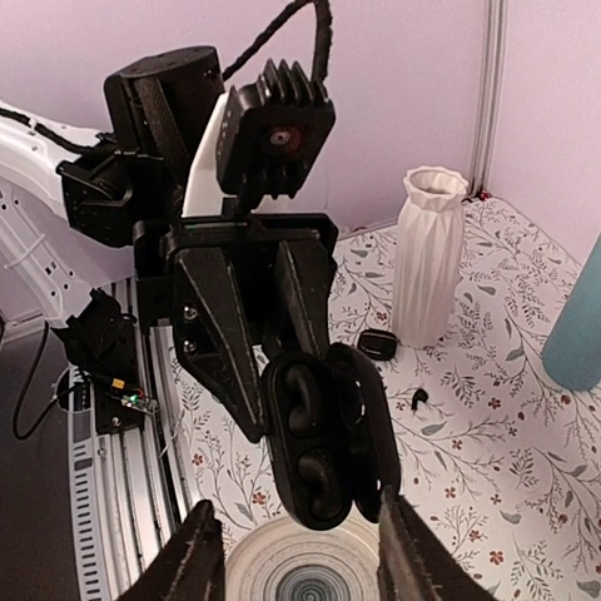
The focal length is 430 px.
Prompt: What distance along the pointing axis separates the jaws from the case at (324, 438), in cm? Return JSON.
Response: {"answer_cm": 4}

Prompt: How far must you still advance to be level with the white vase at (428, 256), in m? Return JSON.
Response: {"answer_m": 0.37}

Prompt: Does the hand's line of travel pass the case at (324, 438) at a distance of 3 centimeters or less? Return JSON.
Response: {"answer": true}

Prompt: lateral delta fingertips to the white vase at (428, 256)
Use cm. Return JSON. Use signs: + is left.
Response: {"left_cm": -15}

